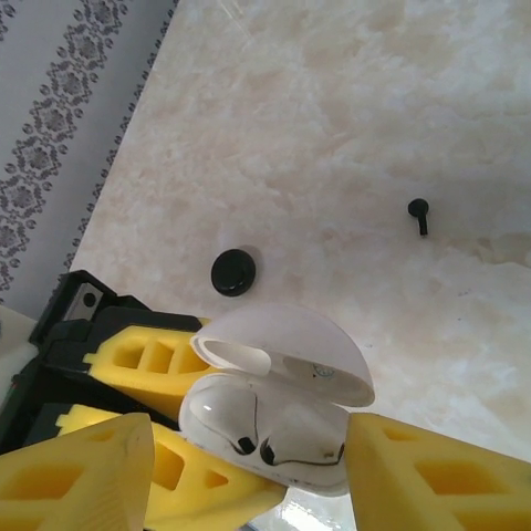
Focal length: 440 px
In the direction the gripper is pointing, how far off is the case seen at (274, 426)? 0.3 in
